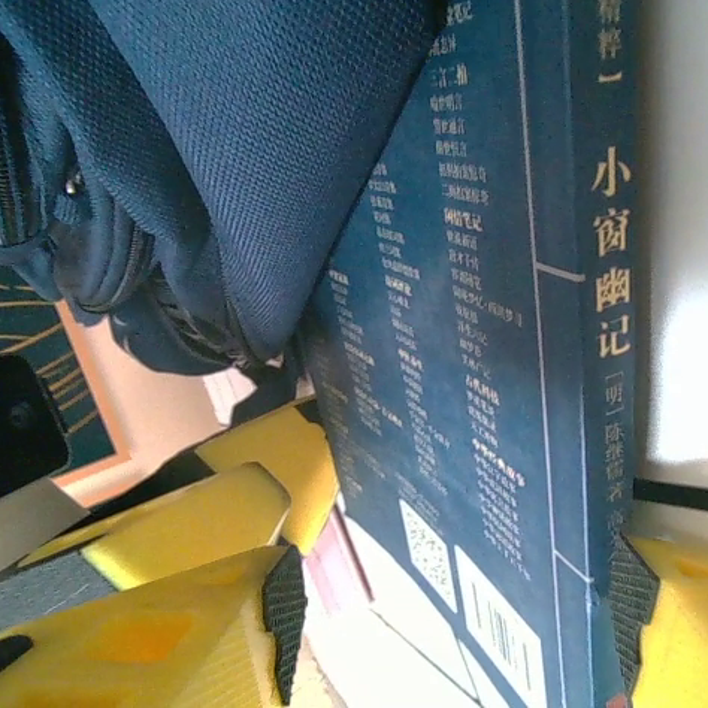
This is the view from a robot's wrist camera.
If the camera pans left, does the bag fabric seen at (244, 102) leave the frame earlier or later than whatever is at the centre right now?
later
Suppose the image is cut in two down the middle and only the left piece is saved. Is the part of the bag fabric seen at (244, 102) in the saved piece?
yes
